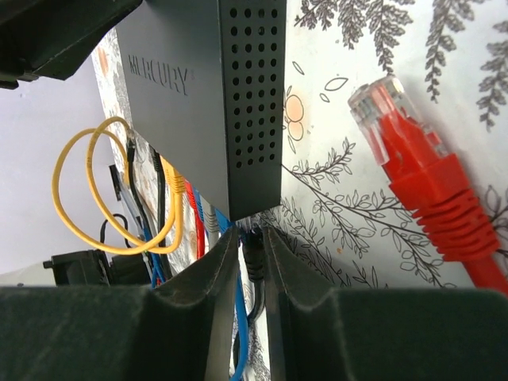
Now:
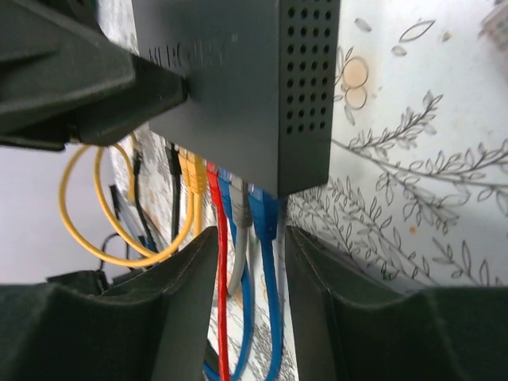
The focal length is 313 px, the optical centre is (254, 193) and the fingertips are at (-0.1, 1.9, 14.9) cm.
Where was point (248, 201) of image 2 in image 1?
[214, 211]
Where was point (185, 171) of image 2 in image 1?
[166, 171]
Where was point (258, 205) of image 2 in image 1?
[222, 218]
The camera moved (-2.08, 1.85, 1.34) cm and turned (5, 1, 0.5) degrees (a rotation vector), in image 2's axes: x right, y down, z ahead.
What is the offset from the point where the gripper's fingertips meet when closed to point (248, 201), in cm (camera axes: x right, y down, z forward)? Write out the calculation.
Same point in image 1: (214, 211)
Lens distortion: small
Without the rotation = (214, 211) rotated by (-5, -1, -0.5) degrees = (208, 239)
Shift in x = 208 − 248 = -40 px
Pixels from centre = 208 − 254 = -46 px
Depth = (focal length × move right − pixels from centre × move ahead) ÷ shift = (313 × (-2.08) − (-46) × 1.34) ÷ (-40) = (-651.04 − (-61.64)) ÷ (-40) = -589.4 ÷ (-40) = 14.7 cm
Right of the camera = (x − centre x) × depth ÷ focal length = (248 − 254) × 14.7 ÷ 313 = -0.3 cm
Down from the camera = (y − centre y) × depth ÷ focal length = (201 − 193) × 14.7 ÷ 313 = 0.4 cm
From the fingertips = (right, down, depth) − fingertips = (-0.3, 0.4, 14.7) − (-0.1, 1.9, 14.9) = (-0.2, -1.5, -0.2) cm
Is that point where the fingertips would close? maybe
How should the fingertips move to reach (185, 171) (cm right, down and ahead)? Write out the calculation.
Same point in image 1: (166, 171)
Lens distortion: small
Without the rotation = (166, 171) rotated by (-5, -1, -0.5) degrees = (160, 199)
Shift in y = 199 − 171 = 28 px
Pixels from centre = 199 − 193 = 6 px
Depth = (focal length × move down − pixels from centre × move ahead) ÷ shift = (313 × 1.85 − 6 × 1.34) ÷ 28 = (579.05 − 8.04) ÷ 28 = 571.01 ÷ 28 = 20.4 cm
Right of the camera = (x − centre x) × depth ÷ focal length = (185 − 254) × 20.4 ÷ 313 = -4.5 cm
Down from the camera = (y − centre y) × depth ÷ focal length = (171 − 193) × 20.4 ÷ 313 = -1.4 cm
From the fingertips = (right, down, depth) − fingertips = (-4.5, -1.4, 20.4) − (-0.1, 1.9, 14.9) = (-4.4, -3.3, 5.5) cm
Is that point where the fingertips would close? no
